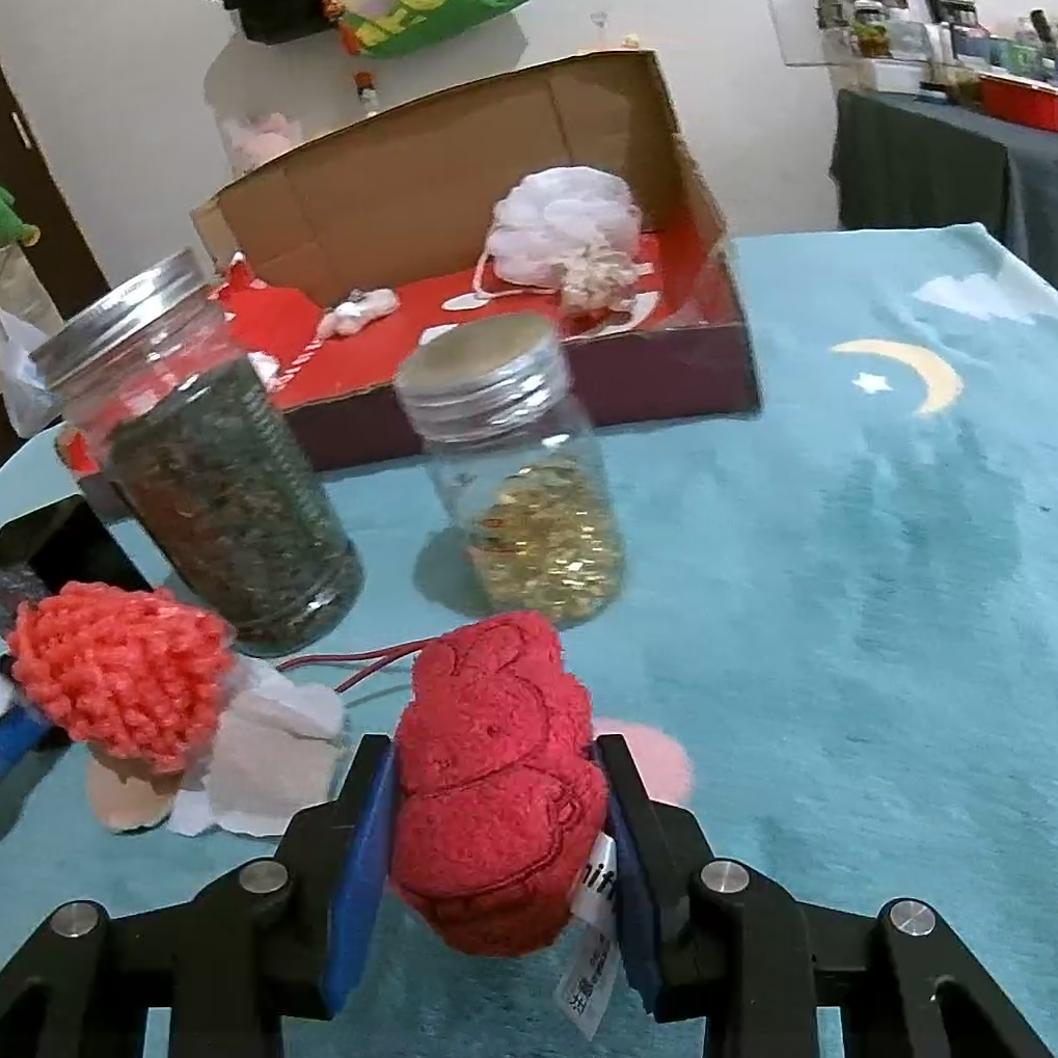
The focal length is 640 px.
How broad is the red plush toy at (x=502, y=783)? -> The red plush toy at (x=502, y=783) is roughly 1.4 inches across.
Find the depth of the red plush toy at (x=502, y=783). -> The red plush toy at (x=502, y=783) appears at a camera distance of 3.9 inches.
